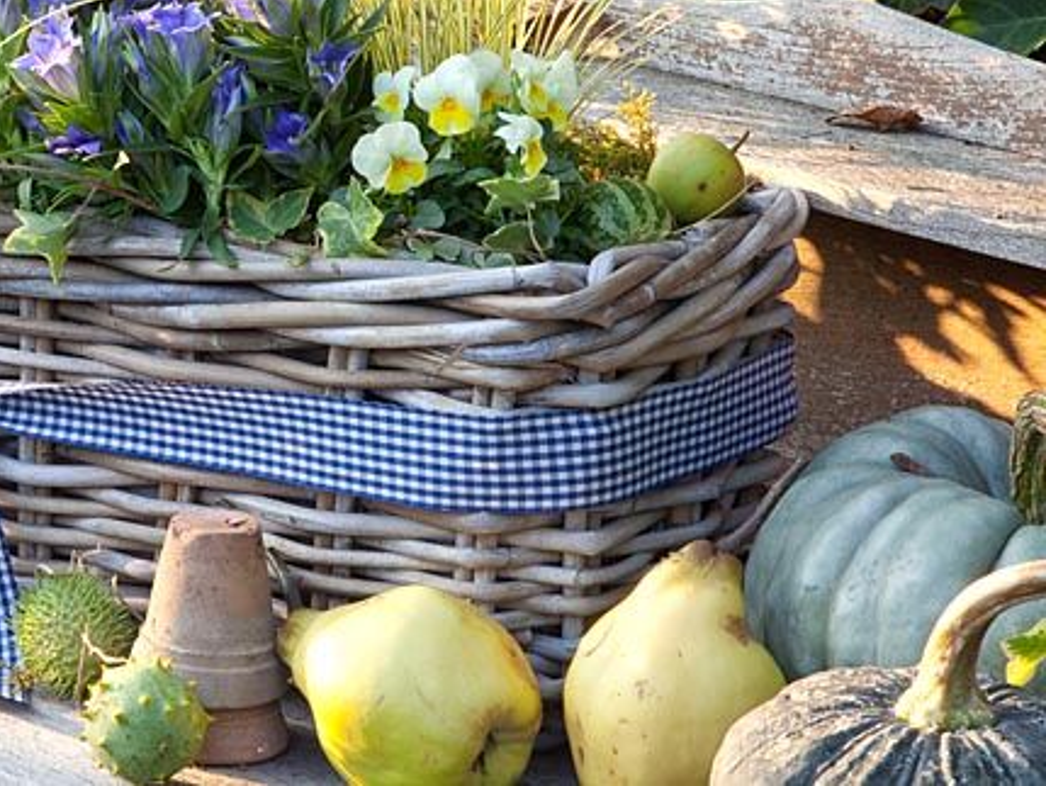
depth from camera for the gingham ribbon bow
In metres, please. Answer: 1.33m.
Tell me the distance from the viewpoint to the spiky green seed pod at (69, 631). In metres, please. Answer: 1.32m.
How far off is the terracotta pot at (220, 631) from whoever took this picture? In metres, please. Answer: 1.26m.
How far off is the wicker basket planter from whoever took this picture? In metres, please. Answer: 1.33m.
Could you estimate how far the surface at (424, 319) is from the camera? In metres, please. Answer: 1.27m.
